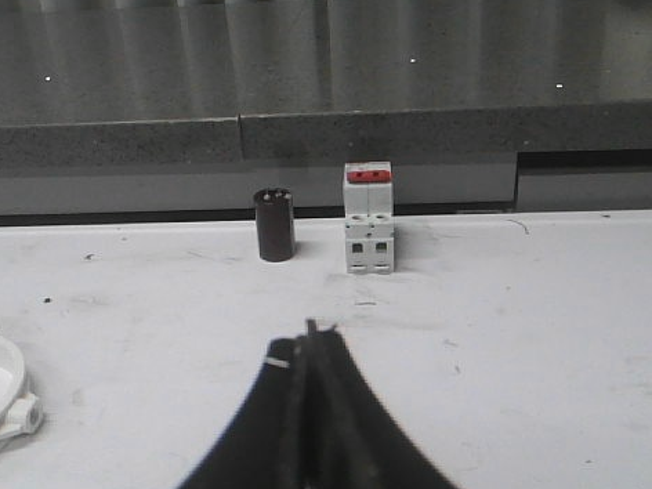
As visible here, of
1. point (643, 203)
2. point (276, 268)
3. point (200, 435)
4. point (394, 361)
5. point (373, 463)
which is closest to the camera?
point (373, 463)

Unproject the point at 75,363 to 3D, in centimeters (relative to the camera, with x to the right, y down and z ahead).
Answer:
(-15.9, 7.6, 43.3)

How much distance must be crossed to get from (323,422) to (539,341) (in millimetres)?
367

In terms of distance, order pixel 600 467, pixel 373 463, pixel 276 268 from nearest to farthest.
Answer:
1. pixel 373 463
2. pixel 600 467
3. pixel 276 268

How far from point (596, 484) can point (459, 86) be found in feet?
1.209

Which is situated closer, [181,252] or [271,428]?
[271,428]

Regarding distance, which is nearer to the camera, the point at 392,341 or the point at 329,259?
the point at 392,341

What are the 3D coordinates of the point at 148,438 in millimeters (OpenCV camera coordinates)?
(-96, 104, 373)

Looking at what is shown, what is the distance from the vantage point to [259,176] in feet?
1.920

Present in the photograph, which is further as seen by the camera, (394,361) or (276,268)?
(276,268)

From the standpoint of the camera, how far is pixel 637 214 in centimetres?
56.7

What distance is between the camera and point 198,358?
0.431m

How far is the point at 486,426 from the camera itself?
0.368 metres

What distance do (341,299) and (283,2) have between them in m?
0.768

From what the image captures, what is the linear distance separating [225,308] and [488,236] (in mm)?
217

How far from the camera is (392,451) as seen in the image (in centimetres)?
8.0

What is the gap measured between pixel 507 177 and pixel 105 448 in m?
0.379

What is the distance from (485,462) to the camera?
1.138 feet

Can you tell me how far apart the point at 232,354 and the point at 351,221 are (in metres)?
0.128

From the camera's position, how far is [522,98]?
0.559m

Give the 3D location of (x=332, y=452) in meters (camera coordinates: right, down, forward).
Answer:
(0.001, 0.024, 0.080)

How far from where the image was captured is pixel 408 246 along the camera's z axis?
541 millimetres

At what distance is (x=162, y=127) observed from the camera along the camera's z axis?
560 millimetres
